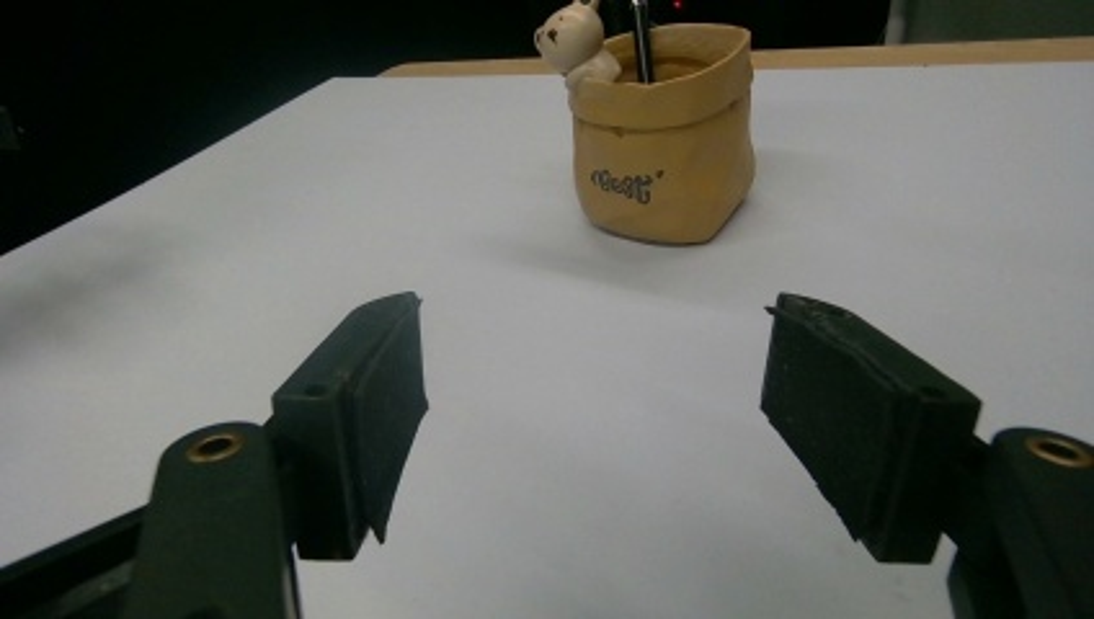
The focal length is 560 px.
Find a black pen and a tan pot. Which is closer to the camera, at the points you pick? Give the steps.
Black pen: pixel (643, 55), depth ≈ 25.4 cm
Tan pot: pixel (661, 140), depth ≈ 22.5 cm
Depths: 22.5 < 25.4
Closer: tan pot
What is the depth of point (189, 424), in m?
0.248
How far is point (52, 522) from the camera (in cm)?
22.3
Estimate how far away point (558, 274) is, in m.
0.265
